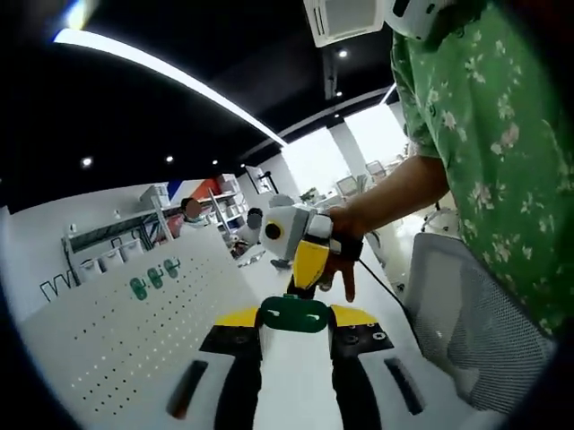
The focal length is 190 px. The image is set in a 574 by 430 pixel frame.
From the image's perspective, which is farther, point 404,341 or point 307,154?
point 307,154

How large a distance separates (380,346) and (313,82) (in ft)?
14.251

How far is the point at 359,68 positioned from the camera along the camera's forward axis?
309.5cm

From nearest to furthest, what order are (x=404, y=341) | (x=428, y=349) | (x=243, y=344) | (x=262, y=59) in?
1. (x=243, y=344)
2. (x=428, y=349)
3. (x=404, y=341)
4. (x=262, y=59)

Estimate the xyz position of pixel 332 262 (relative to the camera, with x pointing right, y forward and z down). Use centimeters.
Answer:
(5.8, 26.6, 6.2)

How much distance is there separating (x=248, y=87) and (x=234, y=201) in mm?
3048

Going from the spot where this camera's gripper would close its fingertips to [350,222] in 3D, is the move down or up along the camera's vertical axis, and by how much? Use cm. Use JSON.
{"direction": "up", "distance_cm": 4.6}

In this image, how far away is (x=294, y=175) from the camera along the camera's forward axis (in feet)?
18.972

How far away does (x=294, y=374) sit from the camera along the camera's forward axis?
31.2cm

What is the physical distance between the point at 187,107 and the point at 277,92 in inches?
70.32

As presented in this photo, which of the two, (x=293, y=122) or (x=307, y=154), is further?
(x=307, y=154)

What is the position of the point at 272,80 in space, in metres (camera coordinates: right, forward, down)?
(-0.344, 2.642, -2.425)

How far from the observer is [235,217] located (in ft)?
14.037

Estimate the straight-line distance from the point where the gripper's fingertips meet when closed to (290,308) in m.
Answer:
0.015

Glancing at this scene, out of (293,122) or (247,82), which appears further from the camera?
(293,122)

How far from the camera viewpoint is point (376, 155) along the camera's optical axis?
518.8cm

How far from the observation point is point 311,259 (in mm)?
152

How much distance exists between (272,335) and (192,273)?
294 mm

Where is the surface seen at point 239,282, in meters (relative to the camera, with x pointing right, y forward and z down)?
(-0.169, 0.578, 0.206)

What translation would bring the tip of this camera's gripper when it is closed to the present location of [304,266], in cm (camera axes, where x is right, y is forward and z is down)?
(1.2, 2.2, -1.3)

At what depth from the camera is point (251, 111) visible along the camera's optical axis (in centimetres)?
341.2

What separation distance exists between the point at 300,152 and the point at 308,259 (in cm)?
595.3

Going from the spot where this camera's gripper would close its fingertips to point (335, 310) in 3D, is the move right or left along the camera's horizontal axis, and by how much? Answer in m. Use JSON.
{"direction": "right", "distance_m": 0.029}

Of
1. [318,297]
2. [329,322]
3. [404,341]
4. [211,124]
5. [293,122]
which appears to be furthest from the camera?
[293,122]

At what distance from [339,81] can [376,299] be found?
4.733m

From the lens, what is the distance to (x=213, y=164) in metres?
4.792

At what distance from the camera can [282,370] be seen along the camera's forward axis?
33.5 cm
